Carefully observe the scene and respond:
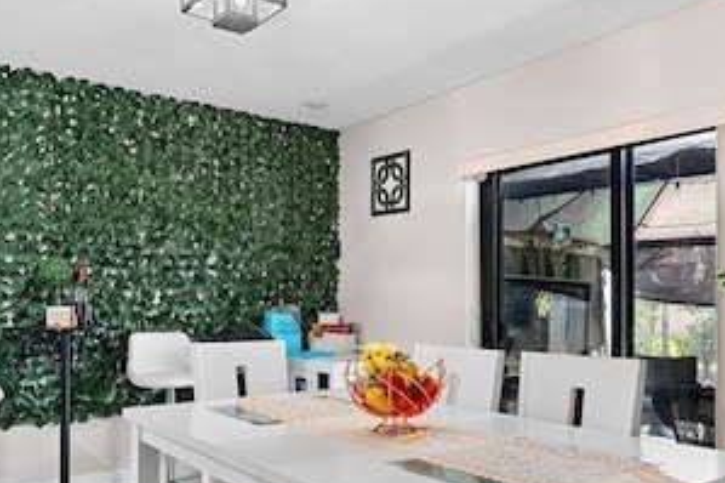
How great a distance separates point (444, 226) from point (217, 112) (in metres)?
1.76

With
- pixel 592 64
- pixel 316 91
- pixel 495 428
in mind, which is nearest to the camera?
pixel 495 428

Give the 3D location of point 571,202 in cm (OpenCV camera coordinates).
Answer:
(117, -20, 392)

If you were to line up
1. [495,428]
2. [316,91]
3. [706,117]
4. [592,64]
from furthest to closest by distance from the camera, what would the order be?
[316,91] → [592,64] → [706,117] → [495,428]

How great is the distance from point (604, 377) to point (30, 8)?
295 cm

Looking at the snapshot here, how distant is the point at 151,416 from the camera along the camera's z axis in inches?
88.7

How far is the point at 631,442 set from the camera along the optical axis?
75.1 inches

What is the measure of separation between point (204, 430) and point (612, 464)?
3.77 feet

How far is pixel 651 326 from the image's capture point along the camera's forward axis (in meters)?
3.44

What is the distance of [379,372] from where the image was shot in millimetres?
2103

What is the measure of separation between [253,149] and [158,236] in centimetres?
96

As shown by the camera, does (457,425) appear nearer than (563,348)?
Yes

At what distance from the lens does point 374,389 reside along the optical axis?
6.84 ft

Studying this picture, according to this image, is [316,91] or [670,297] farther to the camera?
[316,91]

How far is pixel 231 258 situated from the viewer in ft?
16.0

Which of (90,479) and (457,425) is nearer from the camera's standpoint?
(457,425)

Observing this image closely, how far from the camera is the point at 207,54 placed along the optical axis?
3.90 meters

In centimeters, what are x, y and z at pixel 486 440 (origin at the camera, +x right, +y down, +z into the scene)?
(35, 57, 195)

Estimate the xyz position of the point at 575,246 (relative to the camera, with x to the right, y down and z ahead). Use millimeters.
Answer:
(1185, 39, 3875)

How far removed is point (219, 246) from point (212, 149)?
663mm

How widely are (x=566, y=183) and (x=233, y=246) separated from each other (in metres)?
2.28

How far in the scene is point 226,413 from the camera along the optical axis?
7.63ft

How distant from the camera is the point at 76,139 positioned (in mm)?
4286
